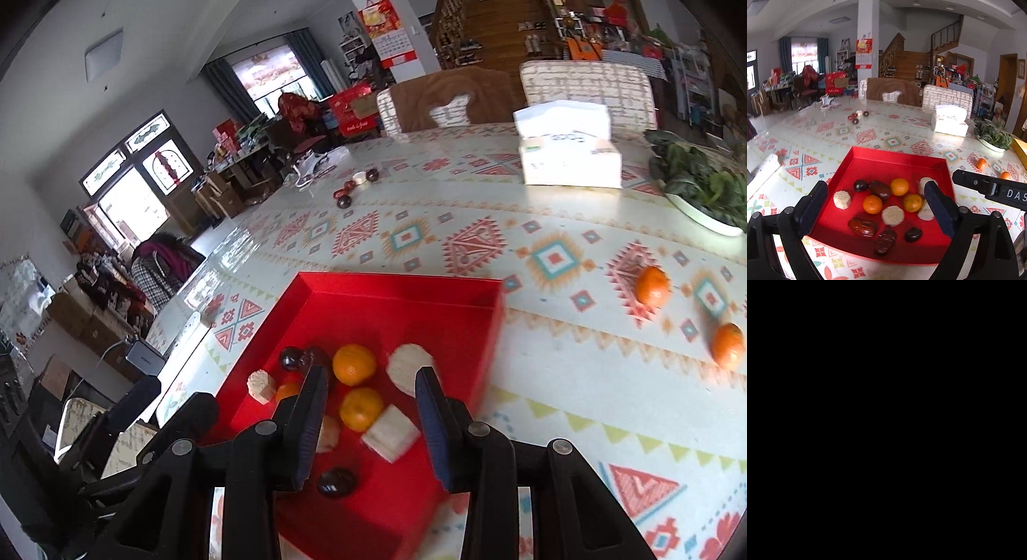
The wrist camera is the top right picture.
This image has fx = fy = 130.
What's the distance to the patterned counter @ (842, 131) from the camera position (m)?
It's roughly 0.451 m from the lens.
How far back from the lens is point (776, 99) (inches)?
The camera is 113.2 in from point (776, 99).
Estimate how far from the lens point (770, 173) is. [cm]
Roughly 23.7 cm from the viewpoint.
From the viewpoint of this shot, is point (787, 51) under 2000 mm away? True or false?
false
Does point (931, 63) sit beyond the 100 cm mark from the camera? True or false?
true
